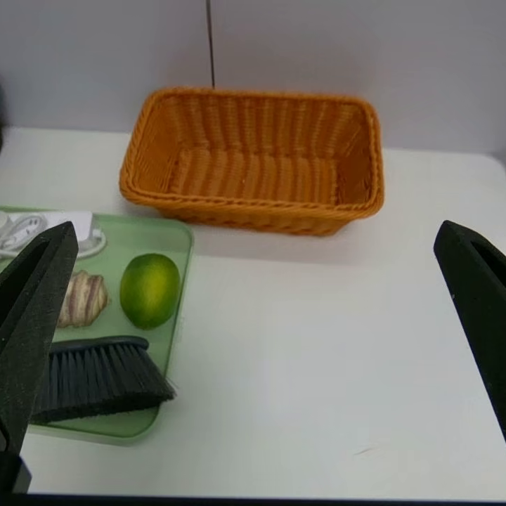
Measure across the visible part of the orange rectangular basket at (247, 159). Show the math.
Physical size: about 29.1 cm
Opposite edges: (126, 154), (382, 168)
Size in the image = sqrt((382 - 126)^2 + (168 - 154)^2) = 256 px
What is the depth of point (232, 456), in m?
0.428
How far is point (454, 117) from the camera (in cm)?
59.2
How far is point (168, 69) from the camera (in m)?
0.583
